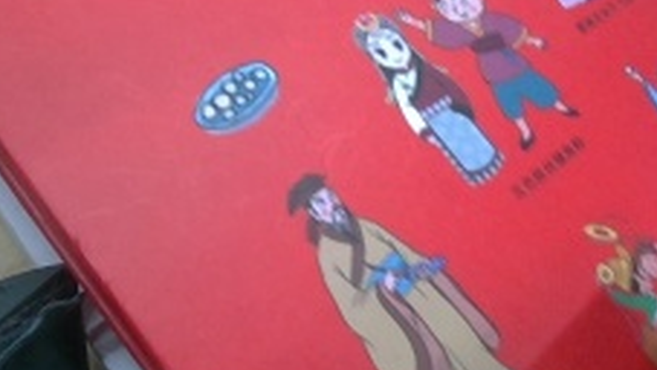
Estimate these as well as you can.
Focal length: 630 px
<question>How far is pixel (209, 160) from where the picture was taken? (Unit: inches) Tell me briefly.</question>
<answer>Pixel (209, 160) lies at roughly 3.1 in from the camera.</answer>
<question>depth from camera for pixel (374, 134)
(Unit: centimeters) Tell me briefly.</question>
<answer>In this image, the depth of pixel (374, 134) is roughly 8.8 cm.</answer>
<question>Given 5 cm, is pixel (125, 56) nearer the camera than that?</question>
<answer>no</answer>
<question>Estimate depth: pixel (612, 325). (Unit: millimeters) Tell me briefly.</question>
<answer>Along the camera's viewing axis, pixel (612, 325) is 85 mm out.</answer>
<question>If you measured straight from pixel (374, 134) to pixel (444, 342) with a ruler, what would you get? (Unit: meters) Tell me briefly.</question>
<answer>Measured in 3D, the distance from pixel (374, 134) to pixel (444, 342) is 0.030 m.</answer>
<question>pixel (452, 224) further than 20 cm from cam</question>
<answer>no</answer>
